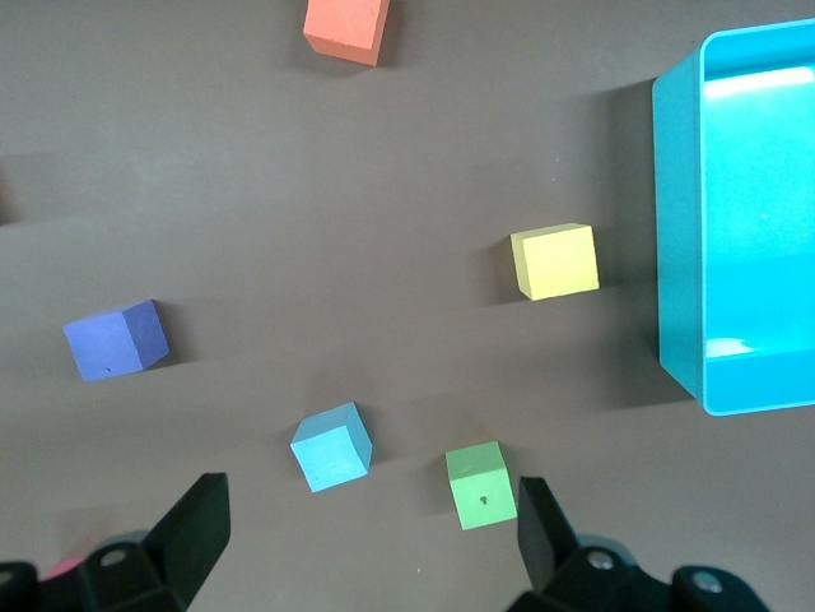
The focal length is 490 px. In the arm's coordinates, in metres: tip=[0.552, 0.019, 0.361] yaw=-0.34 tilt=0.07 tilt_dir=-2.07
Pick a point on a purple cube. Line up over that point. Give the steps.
Purple cube: pixel (120, 341)
Going straight down, the gripper lands at: (400, 299)
Error right in the picture: about -0.270 m
Error up in the picture: about -0.025 m
Picture right, in the arm's axes = (cos(yaw), sin(yaw)) = (cos(-0.34), sin(-0.34)) = (0.943, -0.333)
Picture up, in the arm's axes = (-sin(yaw), cos(yaw)) = (0.333, 0.943)
Move = error right * picture right + error up * picture up = -0.270 * (0.943, -0.333) + (-0.025) * (0.333, 0.943) = (-0.263, 0.066) m
Goal = tip + move = (0.552, 0.019) + (-0.263, 0.066) = (0.289, 0.085) m
Distance to move = sqrt((-0.263)^2 + 0.066^2) = 0.271 m
Lined up to begin with (within 0.02 m)? 0.271 >= 0.02, so no
